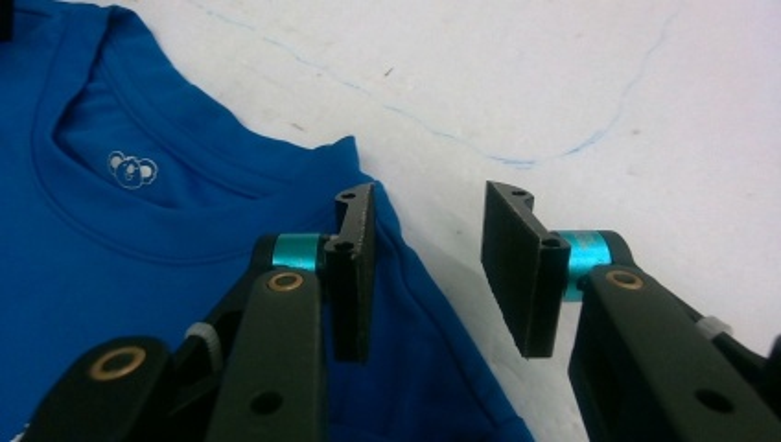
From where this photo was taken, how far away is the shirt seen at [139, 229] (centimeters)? around 11.9 cm
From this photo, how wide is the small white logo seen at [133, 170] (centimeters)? around 1.1 cm
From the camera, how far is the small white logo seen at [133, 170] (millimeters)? around 129 mm
